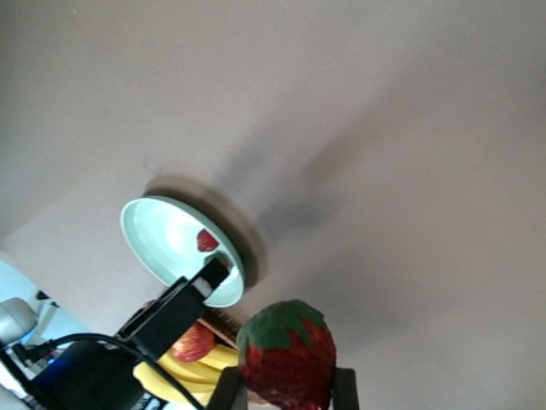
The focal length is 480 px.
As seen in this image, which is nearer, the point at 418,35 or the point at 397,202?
the point at 418,35

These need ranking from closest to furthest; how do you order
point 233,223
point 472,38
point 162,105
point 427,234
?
point 472,38 < point 427,234 < point 162,105 < point 233,223

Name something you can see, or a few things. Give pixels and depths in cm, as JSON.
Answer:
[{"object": "red strawberry", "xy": [285, 358], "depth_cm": 13.9}]

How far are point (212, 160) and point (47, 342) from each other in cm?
24.1

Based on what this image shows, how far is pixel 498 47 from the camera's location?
1.030 feet

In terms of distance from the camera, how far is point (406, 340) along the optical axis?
567mm

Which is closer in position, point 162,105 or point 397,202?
point 397,202

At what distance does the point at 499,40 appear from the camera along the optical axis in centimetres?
31.1

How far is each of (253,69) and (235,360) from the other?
1.651 feet

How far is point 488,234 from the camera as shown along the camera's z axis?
41.0 centimetres

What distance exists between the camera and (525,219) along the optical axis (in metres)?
0.382

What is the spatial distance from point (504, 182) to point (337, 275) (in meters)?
0.237

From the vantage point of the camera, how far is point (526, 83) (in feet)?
1.043

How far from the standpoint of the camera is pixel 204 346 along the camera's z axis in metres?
0.753

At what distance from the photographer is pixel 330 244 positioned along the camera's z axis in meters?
0.528

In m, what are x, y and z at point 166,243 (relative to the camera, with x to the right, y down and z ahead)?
(-0.147, 0.054, 0.683)

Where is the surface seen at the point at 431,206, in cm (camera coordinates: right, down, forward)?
(14.5, 0.1, 42.4)

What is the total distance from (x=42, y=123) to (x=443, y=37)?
0.549m
